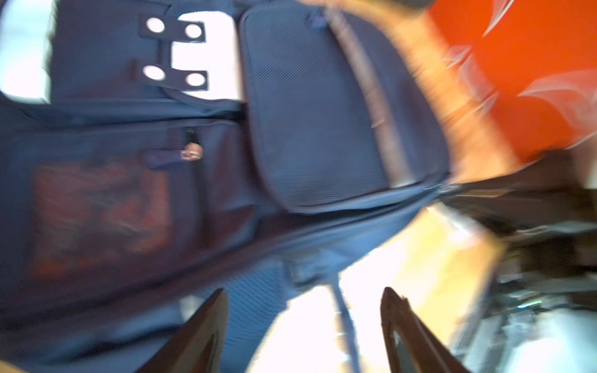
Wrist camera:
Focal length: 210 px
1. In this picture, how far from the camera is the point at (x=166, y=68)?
Roughly 0.19 meters
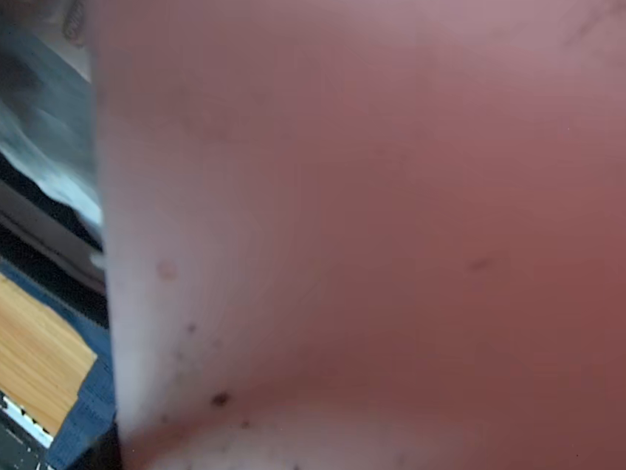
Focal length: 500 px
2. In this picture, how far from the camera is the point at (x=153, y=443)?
Roughly 0.07 meters
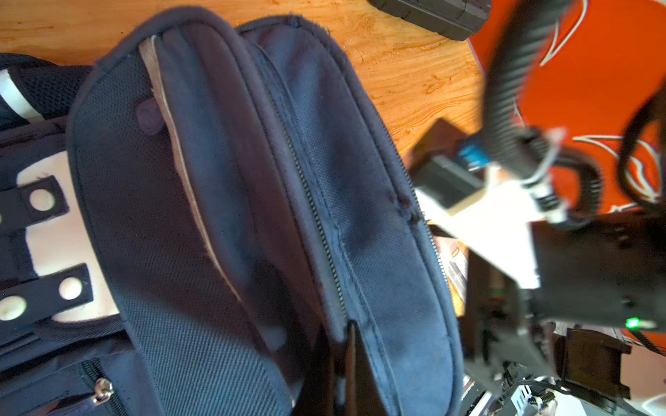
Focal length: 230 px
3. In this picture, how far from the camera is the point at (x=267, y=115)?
Roughly 0.08 meters
